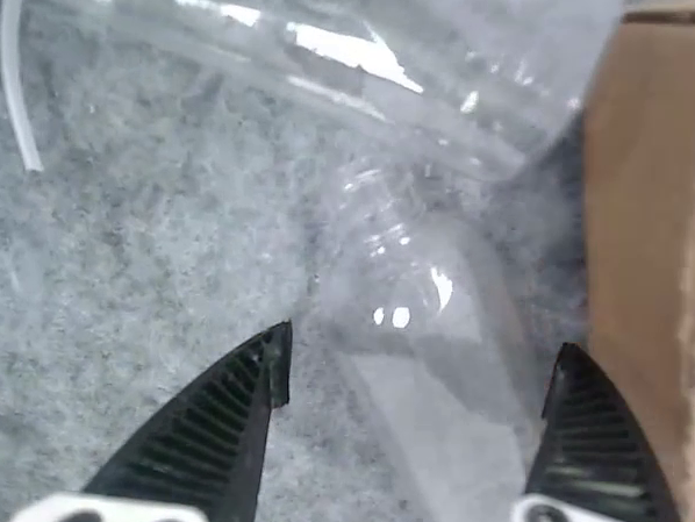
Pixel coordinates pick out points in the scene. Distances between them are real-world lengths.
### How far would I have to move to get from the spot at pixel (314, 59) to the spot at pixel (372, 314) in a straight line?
Close to 6.6 cm.

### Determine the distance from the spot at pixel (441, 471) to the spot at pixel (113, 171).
About 12.7 cm, straight-line.

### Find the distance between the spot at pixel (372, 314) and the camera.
Looks like 14.1 cm.

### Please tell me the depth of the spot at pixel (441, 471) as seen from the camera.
Around 16.4 cm.

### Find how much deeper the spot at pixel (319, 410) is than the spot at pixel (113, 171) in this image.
Just about 3.1 cm.

